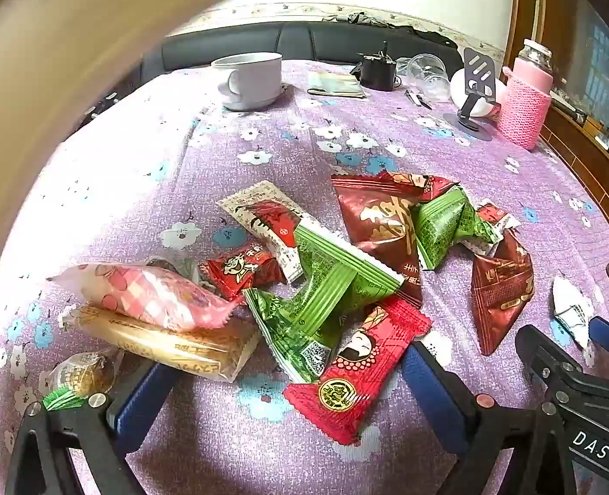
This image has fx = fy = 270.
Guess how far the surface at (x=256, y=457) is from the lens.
8 centimetres
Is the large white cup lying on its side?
No, the large white cup is standing upright.
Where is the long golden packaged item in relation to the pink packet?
The long golden packaged item is under the pink packet.
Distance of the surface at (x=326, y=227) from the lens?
16 centimetres
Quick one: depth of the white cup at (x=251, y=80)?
25 centimetres
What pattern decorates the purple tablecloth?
White and blue flowers
